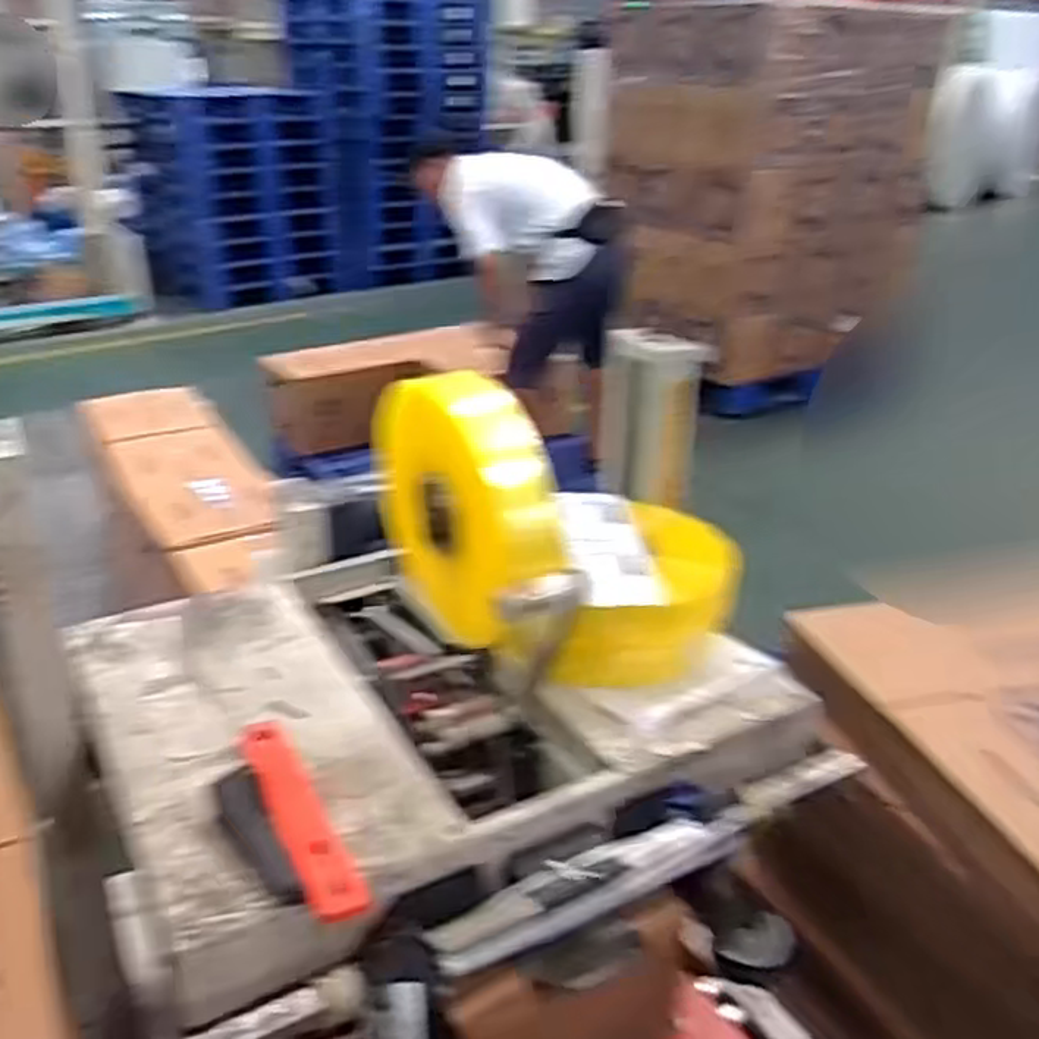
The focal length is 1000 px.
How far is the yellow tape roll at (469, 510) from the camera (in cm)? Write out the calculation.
Edges: (444, 372), (488, 649)
Actual size across the line of sight ≈ 26.9 cm
Size in the image = √((488 − 444)² + (649 − 372)²) = 280 px
Distance from the camera = focal length × actual size / size in the image = 1000 × 26.9 / 280 = 96.1 cm
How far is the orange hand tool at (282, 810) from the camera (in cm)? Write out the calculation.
Edges: (245, 728), (347, 919)
Actual size across the line of sight ≈ 19.4 cm
Size in the image = √((347 − 245)² + (919 − 728)²) = 217 px
Distance from the camera = focal length × actual size / size in the image = 1000 × 19.4 / 217 = 89.4 cm
